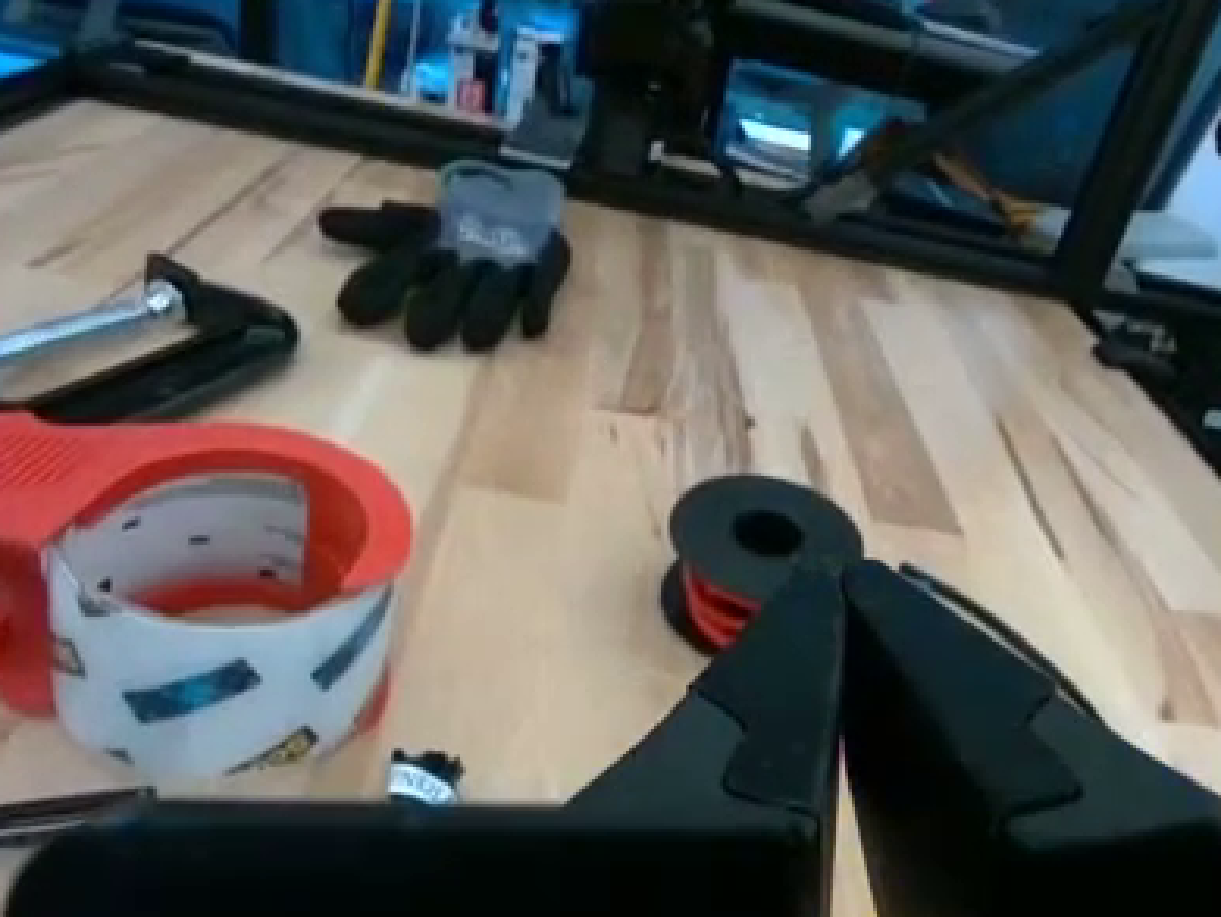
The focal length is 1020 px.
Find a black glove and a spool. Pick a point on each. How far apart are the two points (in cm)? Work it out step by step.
Black glove: pixel (471, 286), depth ~ 51.7 cm
Spool: pixel (756, 527), depth ~ 36.5 cm
Offset across the image ~ 17.7 cm
Depth offset = 51.7 - 36.5 = 15.2 cm
Straight-line distance = sqrt(offset across the image**2 + depth offset**2) = sqrt(17.7**2 + 15.2**2) = 23.3 cm
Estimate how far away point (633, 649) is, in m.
0.341
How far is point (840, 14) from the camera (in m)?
1.049
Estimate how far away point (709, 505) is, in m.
0.365
